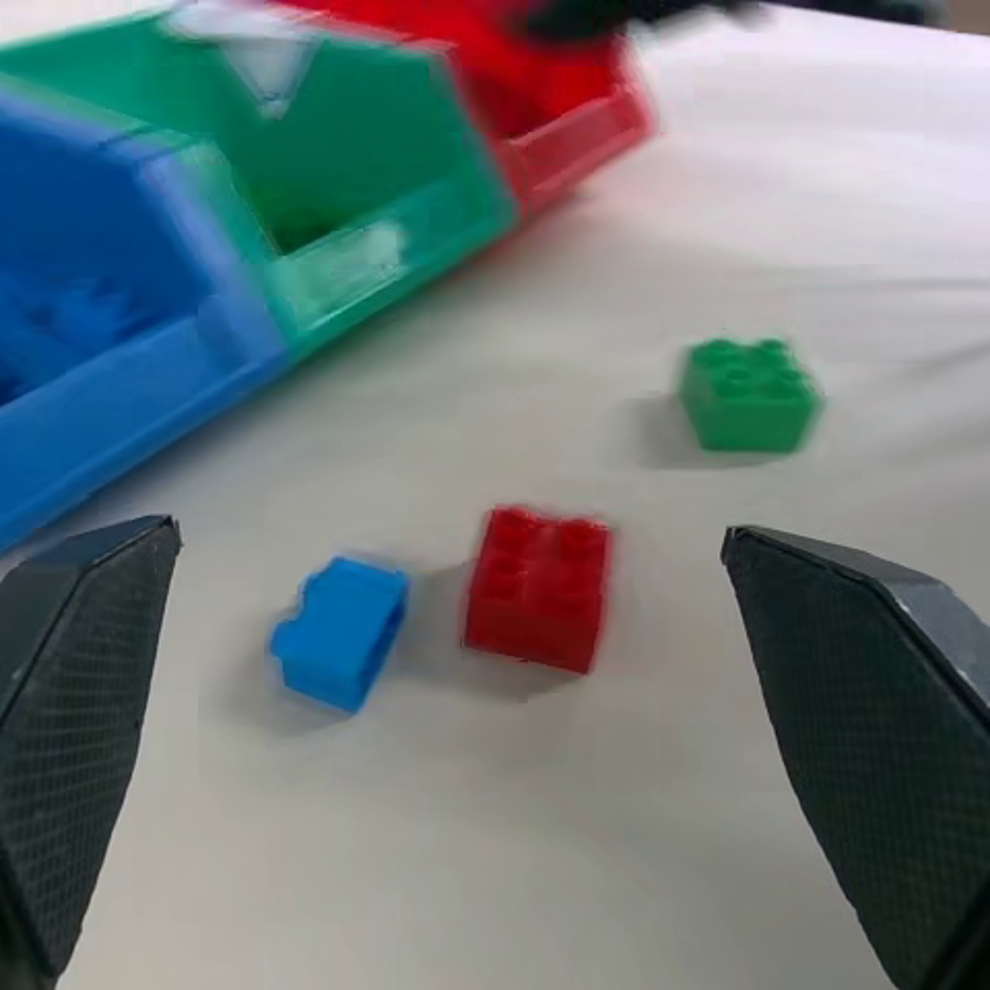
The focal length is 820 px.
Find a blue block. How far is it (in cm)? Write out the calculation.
Position in the image: (345, 630)
Opposite edges: (304, 696), (370, 563)
Span in pixels = √((370 - 304)² + (696 - 563)²) = 148 px
Actual span ≈ 3.5 cm
Depth = focal length × actual span / span in pixels = 820 × 3.5 / 148 = 19.4 cm
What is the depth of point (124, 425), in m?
0.209
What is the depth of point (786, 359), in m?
0.259
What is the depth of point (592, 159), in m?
0.345
